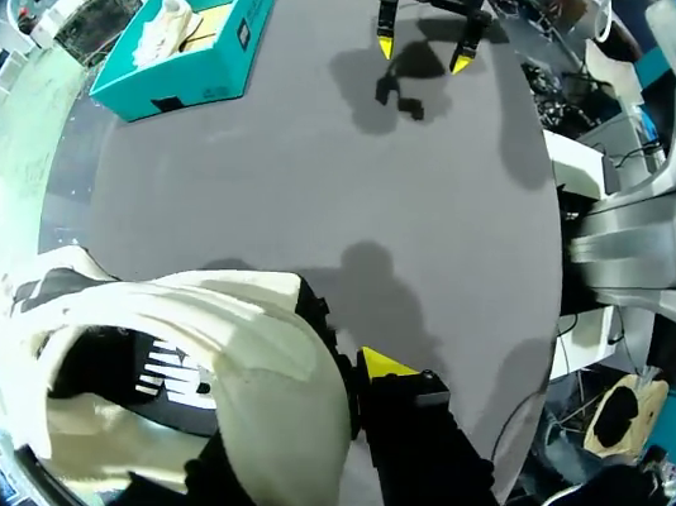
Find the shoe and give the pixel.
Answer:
(193, 375)

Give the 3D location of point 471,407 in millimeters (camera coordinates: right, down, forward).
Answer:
(231, 274, 370)

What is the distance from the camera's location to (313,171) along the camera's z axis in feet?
1.299

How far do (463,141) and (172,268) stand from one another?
54.0cm

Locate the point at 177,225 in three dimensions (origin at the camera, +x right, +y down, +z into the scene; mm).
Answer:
(-267, -45, 388)

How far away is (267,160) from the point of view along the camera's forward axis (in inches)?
15.61

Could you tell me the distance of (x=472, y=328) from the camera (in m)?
0.381

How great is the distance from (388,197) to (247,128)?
26.1 cm

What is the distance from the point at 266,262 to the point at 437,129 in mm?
355

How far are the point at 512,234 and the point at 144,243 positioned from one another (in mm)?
641

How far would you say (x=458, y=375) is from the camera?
0.376 metres

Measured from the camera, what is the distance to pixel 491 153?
40.1 cm

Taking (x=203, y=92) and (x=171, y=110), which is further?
(x=171, y=110)

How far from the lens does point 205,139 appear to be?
1.305 feet

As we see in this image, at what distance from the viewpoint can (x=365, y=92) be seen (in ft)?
1.331

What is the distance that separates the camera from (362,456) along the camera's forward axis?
36.6 cm
